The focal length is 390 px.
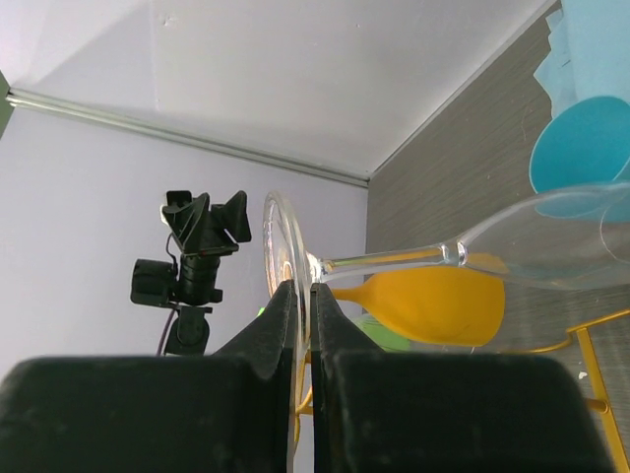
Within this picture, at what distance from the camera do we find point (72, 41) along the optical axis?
77.5 cm

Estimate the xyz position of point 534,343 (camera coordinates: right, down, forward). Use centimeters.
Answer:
(28.0, 12.8, 47.9)

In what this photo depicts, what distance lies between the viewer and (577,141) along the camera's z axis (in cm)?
31.4

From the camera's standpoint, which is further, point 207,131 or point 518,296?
point 207,131

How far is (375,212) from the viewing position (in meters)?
1.04

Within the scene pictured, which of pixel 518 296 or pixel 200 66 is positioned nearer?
pixel 518 296

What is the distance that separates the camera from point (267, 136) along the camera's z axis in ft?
3.33

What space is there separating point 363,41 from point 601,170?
20.09 inches

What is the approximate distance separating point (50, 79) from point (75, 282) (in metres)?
0.47

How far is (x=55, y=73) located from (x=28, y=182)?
0.860 feet

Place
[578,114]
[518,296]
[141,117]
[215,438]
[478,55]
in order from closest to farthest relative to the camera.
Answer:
[215,438] < [578,114] < [518,296] < [478,55] < [141,117]

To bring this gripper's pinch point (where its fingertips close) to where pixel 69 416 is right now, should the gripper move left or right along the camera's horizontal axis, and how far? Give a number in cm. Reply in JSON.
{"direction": "left", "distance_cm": 1.7}

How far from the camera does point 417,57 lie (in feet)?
2.38

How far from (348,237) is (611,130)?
82.5 centimetres

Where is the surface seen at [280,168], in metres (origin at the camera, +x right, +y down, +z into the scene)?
(-0.085, -0.209, 1.107)

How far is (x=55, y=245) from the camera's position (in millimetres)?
886

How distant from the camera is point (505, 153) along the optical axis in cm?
59.5

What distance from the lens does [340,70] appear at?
774 millimetres

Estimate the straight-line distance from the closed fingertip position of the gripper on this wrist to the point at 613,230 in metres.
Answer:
0.15

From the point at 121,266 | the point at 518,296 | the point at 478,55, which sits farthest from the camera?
the point at 121,266

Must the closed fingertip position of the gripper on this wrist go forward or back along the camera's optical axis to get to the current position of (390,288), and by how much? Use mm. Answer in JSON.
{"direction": "forward", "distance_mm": 159}

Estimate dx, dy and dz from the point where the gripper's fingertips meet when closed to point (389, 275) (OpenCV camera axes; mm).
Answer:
(67, 10, 166)

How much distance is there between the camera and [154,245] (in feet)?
3.12

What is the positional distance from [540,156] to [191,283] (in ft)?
1.53

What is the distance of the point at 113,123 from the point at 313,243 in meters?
0.61

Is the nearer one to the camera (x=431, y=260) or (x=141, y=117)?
(x=431, y=260)

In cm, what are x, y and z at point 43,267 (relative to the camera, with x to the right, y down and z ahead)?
(-60.2, 6.0, 86.7)
